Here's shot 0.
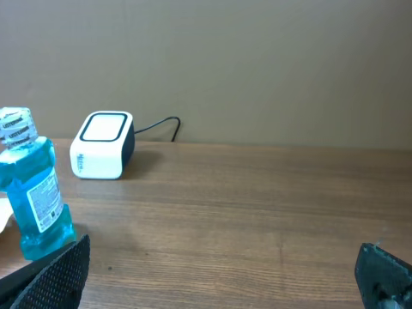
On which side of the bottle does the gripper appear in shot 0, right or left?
right
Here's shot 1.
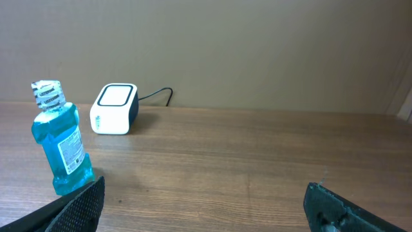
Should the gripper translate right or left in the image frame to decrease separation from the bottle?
left
